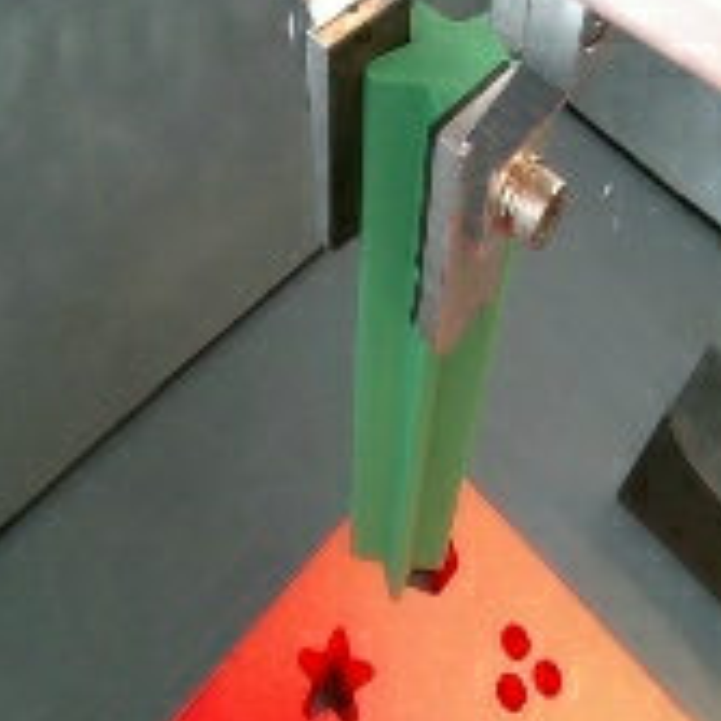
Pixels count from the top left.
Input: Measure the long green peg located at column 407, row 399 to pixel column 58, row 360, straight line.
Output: 30.8 cm
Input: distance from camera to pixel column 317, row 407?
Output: 46.0 cm
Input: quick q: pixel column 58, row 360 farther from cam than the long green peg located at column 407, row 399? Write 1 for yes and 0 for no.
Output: 1
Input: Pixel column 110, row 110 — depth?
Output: 42.1 cm
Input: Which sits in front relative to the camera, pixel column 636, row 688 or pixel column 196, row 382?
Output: pixel column 636, row 688
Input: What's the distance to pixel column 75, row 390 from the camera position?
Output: 41.9 cm
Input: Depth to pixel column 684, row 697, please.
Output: 38.6 cm
